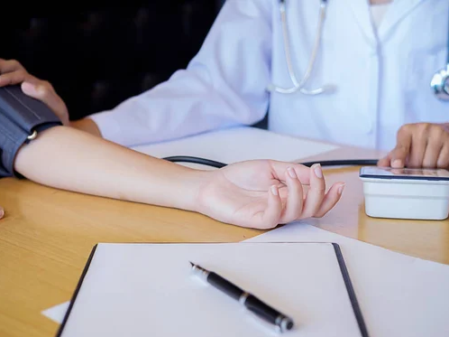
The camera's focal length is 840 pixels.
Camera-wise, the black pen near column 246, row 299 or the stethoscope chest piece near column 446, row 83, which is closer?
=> The black pen
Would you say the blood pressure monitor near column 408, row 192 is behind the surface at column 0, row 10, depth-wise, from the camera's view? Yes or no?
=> No
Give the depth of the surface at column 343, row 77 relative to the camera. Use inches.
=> 54.1 in
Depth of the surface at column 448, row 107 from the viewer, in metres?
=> 1.331 m
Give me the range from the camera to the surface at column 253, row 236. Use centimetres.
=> 87.8 cm
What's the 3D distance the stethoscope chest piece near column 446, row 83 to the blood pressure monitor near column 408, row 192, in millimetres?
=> 440 mm
